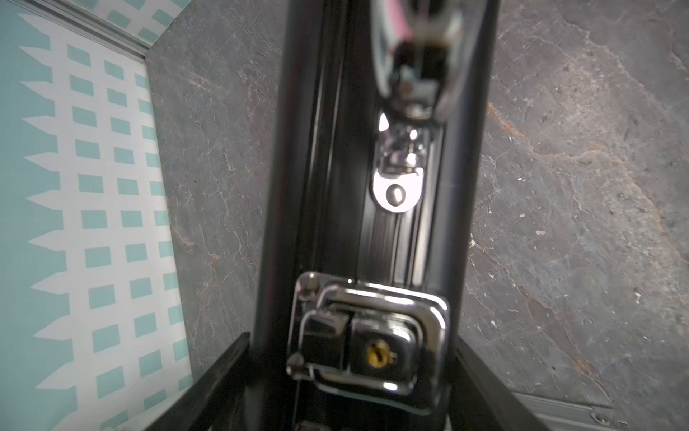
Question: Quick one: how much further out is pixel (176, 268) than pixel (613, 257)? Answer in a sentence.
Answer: How much farther pixel (176, 268) is than pixel (613, 257) from the camera: 29.2 cm.

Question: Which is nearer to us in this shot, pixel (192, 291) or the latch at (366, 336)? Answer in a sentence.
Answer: Between pixel (192, 291) and the latch at (366, 336), the one more in the foreground is the latch at (366, 336).

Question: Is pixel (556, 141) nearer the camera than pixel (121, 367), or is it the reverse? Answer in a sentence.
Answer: Depth-wise, of pixel (556, 141) and pixel (121, 367), the nearer is pixel (556, 141).

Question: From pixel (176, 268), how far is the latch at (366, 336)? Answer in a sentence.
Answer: The segment joining pixel (176, 268) and the latch at (366, 336) has a length of 55.5 cm.

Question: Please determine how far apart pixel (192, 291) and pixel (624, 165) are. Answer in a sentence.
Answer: The direct distance between pixel (192, 291) and pixel (624, 165) works out to 57.4 cm.

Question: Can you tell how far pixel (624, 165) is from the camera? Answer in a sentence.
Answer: From the viewpoint of this photo, pixel (624, 165) is 19.2 cm away.

